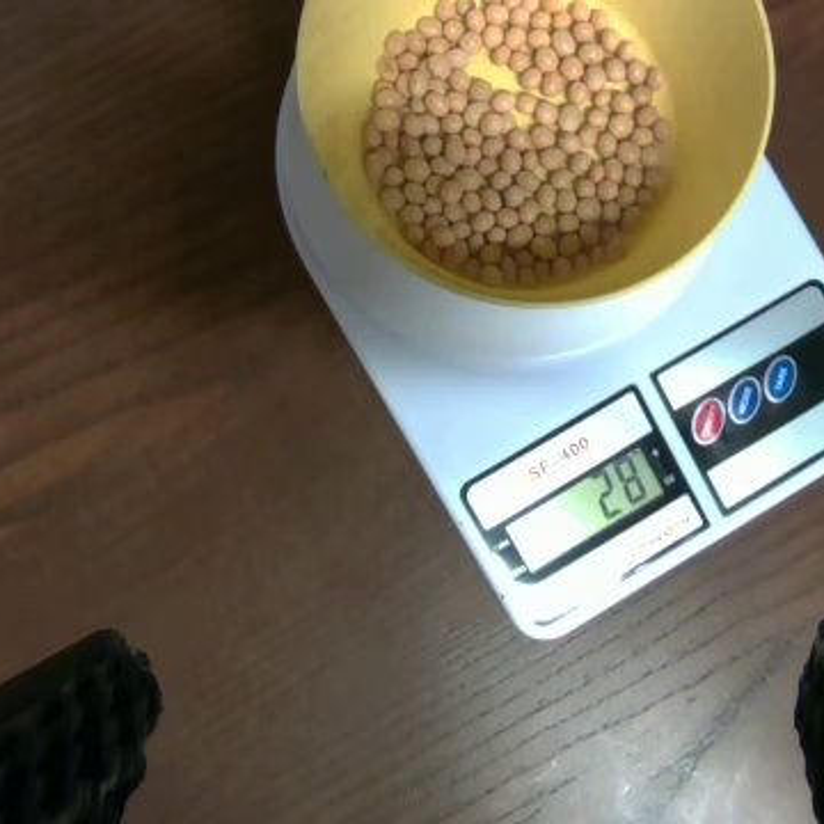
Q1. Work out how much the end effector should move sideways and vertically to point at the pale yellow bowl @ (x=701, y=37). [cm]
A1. right: 6.1, then up: 7.6

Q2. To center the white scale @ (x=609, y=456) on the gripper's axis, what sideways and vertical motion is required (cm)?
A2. right: 4.2, then down: 4.8

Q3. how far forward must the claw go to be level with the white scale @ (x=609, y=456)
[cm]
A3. 14.3

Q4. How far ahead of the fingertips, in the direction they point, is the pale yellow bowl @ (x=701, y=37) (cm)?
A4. 15.8

